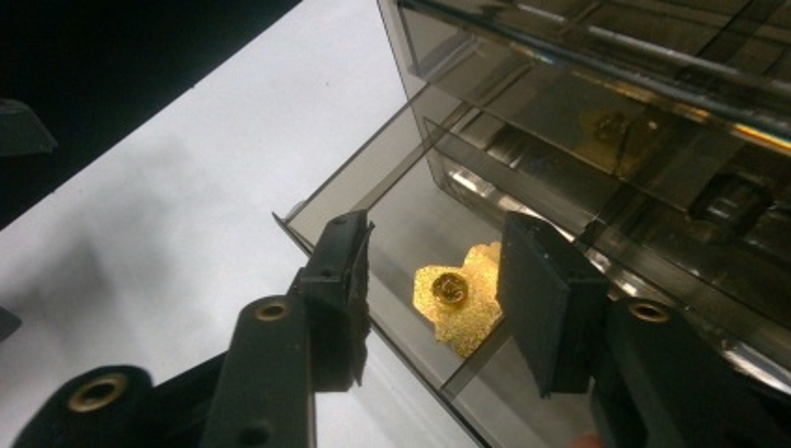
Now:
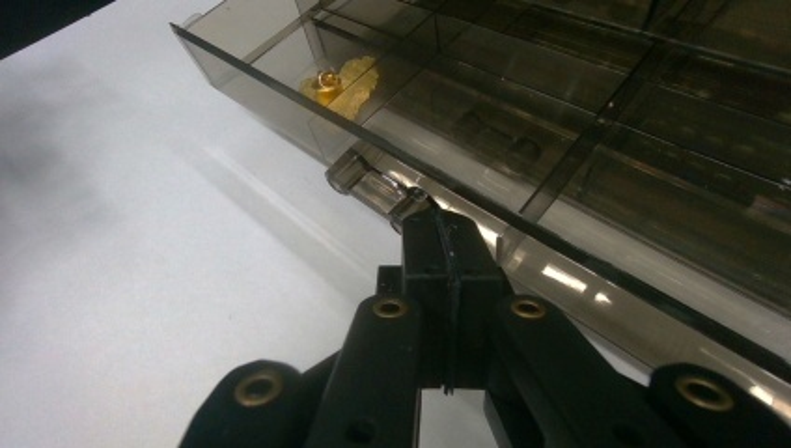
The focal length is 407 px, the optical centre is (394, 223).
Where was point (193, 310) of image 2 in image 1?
out of view
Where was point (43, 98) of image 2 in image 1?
[156, 191]
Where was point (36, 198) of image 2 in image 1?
[155, 321]
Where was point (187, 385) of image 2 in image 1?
out of view
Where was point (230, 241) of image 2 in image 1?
[347, 416]
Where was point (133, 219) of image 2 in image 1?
hidden
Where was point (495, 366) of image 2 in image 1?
on the gripper
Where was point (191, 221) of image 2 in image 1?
hidden
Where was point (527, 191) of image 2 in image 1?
hidden
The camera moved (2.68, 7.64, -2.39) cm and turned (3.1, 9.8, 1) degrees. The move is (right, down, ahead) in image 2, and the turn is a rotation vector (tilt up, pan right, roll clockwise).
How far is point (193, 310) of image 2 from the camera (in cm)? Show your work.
In image 1: out of view, so can't triangulate
Depth by eye ≈ 15.6 cm
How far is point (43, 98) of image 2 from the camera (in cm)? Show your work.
In image 1: (156, 191)
Lens distortion: small
With the camera's turn undone = (156, 191) rotated by (-3.1, -9.8, -1) degrees = (52, 216)
Disparity in y = 216 − 98 = 118 px
Pixels from centre = 216 − 223 = -7 px
Depth = (focal length × move down − pixels from centre × move ahead) / disparity = (407 × 7.64 − (-7) × (-2.39)) / 118 = (3109.48 − 16.73) / 118 = 3092.75 / 118 = 26.2 cm
